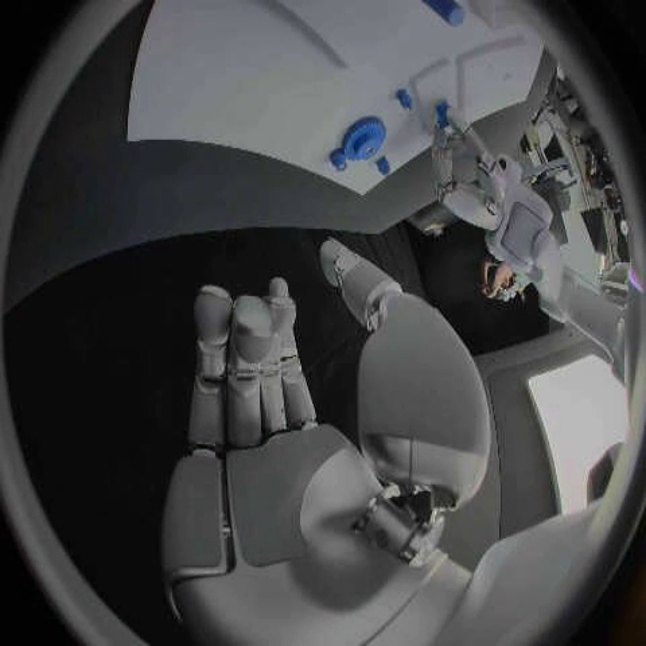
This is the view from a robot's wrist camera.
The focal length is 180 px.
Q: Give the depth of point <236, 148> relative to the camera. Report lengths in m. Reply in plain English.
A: Around 0.141 metres.
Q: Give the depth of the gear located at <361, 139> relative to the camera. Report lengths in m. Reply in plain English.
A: Around 0.175 metres.
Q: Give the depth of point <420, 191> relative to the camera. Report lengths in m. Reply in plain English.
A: Around 0.462 metres.
